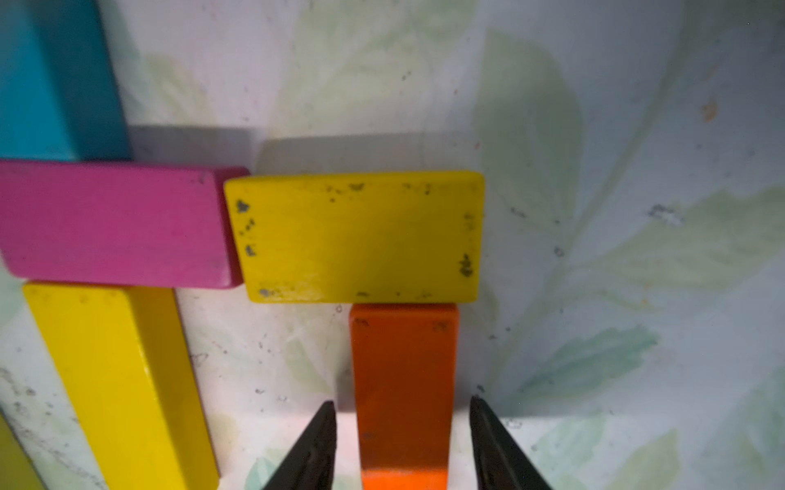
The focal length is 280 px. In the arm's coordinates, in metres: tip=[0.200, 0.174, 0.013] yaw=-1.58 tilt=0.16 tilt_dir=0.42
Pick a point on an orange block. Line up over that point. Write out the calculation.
Orange block: at (403, 374)
Going straight down, the gripper lands at: (395, 408)
Gap right in the image: about 0.003 m
Gap up in the image: about 0.024 m
Image right, in the arm's axes = (cos(yaw), sin(yaw)) = (cos(-1.58), sin(-1.58)) = (-0.009, -1.000)
Image up, in the arm's axes = (-sin(yaw), cos(yaw)) = (1.000, -0.009)
Move = gap right * image right + gap up * image up = 0.003 * (-0.009, -1.000) + 0.024 * (1.000, -0.009) = (0.024, -0.003) m
New position = tip + move = (0.200, 0.174) + (0.024, -0.003) = (0.224, 0.171) m
Distance to move = sqrt(0.024^2 + (-0.003)^2) = 0.024 m
Lined up already (within 0.02 m)? 0.024 >= 0.02, so no
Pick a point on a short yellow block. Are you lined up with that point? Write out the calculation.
Short yellow block: at (357, 237)
Going straight down, the gripper lands at: (395, 408)
Gap right in the image: about -0.009 m
Gap up in the image: about 0.061 m
Image right, in the arm's axes = (cos(yaw), sin(yaw)) = (cos(-1.58), sin(-1.58)) = (-0.009, -1.000)
Image up, in the arm's axes = (-sin(yaw), cos(yaw)) = (1.000, -0.009)
Move = gap right * image right + gap up * image up = -0.009 * (-0.009, -1.000) + 0.061 * (1.000, -0.009) = (0.061, 0.008) m
New position = tip + move = (0.200, 0.174) + (0.061, 0.008) = (0.261, 0.182) m
Distance to move = sqrt(0.061^2 + 0.008^2) = 0.062 m
Lined up (within 0.02 m)? 0.062 >= 0.02, so no
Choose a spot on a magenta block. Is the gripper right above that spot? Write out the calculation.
Magenta block: at (114, 225)
Going straight down, the gripper lands at: (395, 408)
Gap right in the image: about -0.068 m
Gap up in the image: about 0.062 m
Image right, in the arm's axes = (cos(yaw), sin(yaw)) = (cos(-1.58), sin(-1.58)) = (-0.009, -1.000)
Image up, in the arm's axes = (-sin(yaw), cos(yaw)) = (1.000, -0.009)
Move = gap right * image right + gap up * image up = -0.068 * (-0.009, -1.000) + 0.062 * (1.000, -0.009) = (0.063, 0.067) m
New position = tip + move = (0.200, 0.174) + (0.063, 0.067) = (0.263, 0.241) m
Distance to move = sqrt(0.063^2 + 0.067^2) = 0.092 m
Lined up (within 0.02 m)? 0.092 >= 0.02, so no
